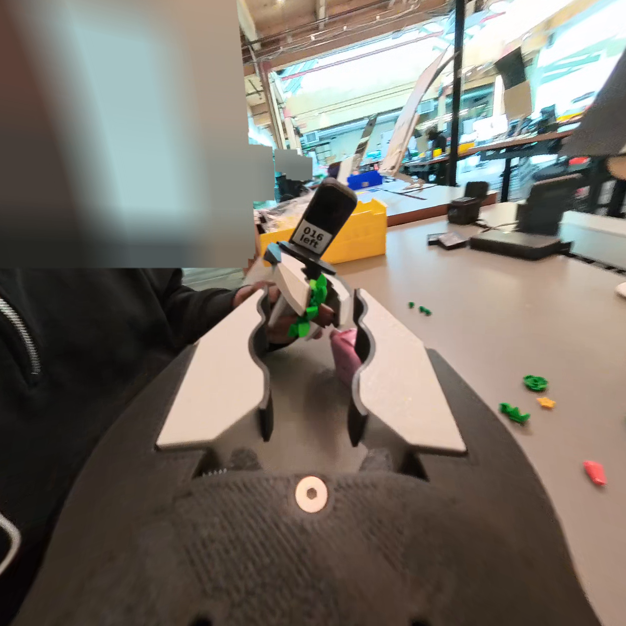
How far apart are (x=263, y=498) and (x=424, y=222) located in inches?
33.94

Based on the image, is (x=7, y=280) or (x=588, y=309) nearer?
(x=7, y=280)

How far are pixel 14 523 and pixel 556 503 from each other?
33.0cm

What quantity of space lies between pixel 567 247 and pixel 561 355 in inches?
10.66

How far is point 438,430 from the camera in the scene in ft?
0.21

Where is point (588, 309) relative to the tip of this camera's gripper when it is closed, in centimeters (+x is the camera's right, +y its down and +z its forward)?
(30.6, 1.0, 13.8)

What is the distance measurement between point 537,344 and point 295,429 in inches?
9.89

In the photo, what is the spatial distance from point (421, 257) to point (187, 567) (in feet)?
1.87

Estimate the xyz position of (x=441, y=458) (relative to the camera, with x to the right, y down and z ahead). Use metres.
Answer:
(0.029, 0.033, 0.060)

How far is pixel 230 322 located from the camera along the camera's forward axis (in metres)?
0.10

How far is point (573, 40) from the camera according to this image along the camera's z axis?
4358 millimetres

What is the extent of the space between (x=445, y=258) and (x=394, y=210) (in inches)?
17.58

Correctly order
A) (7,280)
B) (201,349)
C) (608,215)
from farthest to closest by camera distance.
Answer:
1. (608,215)
2. (7,280)
3. (201,349)

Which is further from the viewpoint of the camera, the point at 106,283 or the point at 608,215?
the point at 608,215

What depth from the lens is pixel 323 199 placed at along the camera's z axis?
28.1 cm

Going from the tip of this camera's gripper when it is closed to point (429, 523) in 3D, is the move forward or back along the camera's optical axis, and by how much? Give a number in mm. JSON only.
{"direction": "back", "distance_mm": 106}

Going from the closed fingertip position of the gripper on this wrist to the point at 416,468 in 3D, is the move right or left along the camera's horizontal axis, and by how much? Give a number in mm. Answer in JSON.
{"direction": "right", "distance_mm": 24}

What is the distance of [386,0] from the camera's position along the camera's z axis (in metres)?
4.38

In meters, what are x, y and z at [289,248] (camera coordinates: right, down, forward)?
(-0.024, -0.066, 0.270)

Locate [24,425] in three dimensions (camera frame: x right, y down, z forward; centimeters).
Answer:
(-20.9, 8.1, 19.0)

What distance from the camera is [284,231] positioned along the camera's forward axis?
0.57 metres

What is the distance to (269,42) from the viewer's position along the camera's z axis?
191.08 inches

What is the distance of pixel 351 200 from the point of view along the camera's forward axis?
0.28 m

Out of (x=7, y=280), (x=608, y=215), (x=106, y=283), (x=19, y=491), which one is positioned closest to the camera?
(x=19, y=491)

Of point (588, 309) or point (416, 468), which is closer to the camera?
point (416, 468)

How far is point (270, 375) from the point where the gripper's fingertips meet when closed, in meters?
0.19

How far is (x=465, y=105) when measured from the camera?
497.7cm
